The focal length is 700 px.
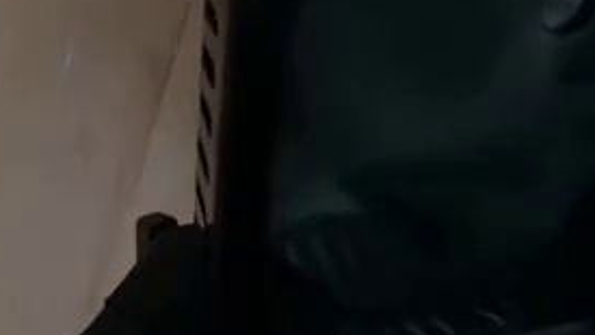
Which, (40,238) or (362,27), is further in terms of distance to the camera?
(40,238)

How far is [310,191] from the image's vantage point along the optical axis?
168 millimetres

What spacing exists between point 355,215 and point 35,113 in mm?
91

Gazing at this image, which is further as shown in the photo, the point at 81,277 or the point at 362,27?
the point at 81,277

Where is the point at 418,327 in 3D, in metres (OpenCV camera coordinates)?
(0.029, 0.039, 0.185)

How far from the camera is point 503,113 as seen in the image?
177 millimetres

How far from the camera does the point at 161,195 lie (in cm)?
20.5

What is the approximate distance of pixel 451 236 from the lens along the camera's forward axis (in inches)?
7.17

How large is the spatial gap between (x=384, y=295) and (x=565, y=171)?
0.174 feet

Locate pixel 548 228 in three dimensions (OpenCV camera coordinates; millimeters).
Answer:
(60, 15, 189)

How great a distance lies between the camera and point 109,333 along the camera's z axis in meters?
0.07

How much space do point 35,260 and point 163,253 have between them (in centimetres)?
12.9

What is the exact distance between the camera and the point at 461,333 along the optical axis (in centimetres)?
18.8

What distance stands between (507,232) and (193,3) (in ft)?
0.33

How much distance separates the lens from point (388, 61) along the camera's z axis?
0.16 meters

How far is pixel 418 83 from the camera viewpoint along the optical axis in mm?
168

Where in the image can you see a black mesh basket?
(531, 109)
